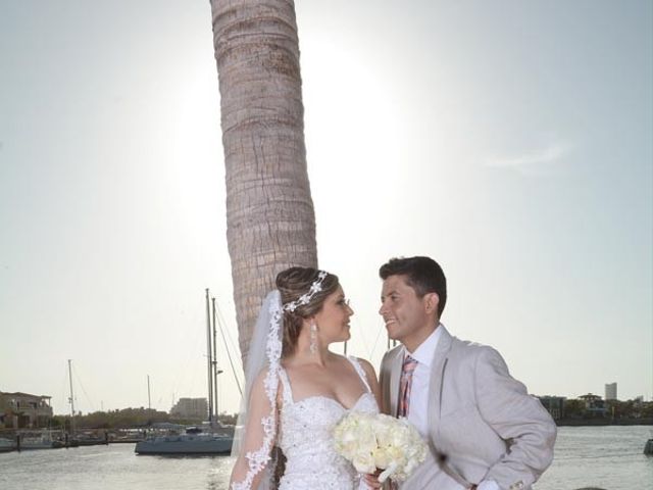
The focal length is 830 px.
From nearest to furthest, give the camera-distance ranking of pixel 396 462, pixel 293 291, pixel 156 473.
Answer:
pixel 396 462, pixel 293 291, pixel 156 473

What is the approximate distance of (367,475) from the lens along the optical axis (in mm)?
3703

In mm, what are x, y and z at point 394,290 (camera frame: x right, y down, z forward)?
(333, 223, 4059)

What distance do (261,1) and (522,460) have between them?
268cm

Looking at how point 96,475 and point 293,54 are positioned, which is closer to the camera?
point 293,54

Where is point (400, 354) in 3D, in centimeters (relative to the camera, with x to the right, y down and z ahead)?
(38, 56, 425)

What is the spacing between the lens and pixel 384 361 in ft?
14.7

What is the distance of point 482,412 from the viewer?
376 centimetres

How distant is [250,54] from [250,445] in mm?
2019

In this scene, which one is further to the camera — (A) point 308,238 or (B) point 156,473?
(B) point 156,473

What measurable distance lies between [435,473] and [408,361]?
55 centimetres

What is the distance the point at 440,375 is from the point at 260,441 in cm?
91

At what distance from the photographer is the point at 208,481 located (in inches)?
1781

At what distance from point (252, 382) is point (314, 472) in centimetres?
54

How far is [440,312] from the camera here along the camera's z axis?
4.14m

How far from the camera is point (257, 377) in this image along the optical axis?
4.08 metres

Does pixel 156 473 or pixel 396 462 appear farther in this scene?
pixel 156 473

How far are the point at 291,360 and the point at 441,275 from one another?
2.90 feet

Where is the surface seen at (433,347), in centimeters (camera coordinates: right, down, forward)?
(52, 50, 403)

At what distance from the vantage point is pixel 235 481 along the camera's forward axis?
3924mm

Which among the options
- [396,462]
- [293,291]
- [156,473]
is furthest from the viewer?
[156,473]

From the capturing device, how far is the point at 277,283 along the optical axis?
416 cm

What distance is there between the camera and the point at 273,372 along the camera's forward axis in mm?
4078
